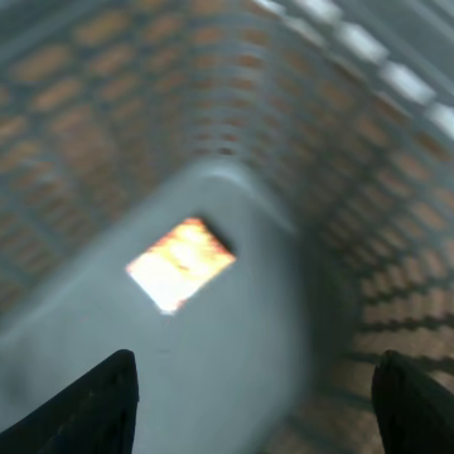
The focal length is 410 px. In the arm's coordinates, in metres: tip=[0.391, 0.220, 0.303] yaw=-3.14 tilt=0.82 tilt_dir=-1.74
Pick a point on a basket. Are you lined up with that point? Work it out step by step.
Basket: at (420, 184)
Going straight down, the gripper lands at: (192, 374)
Offset right in the image ≈ 0.134 m
Offset up in the image ≈ 0.120 m
Image right, in the arm's axes = (cos(yaw), sin(yaw)) = (cos(-3.14), sin(-3.14)) = (-1.000, -0.002)
Image up, in the arm's axes = (-sin(yaw), cos(yaw)) = (0.002, -1.000)
Move = offset right · image right + offset up · image up = 0.134 · (-1.000, -0.002) + 0.120 · (0.002, -1.000) = (-0.134, -0.120) m
Target = tip + move = (0.391, 0.220) + (-0.134, -0.120) = (0.257, 0.100) m
Distance to move = √((-0.134)² + (-0.120)²) = 0.180 m
Lined up (within 0.02 m)? 0.180 ≥ 0.02, so no
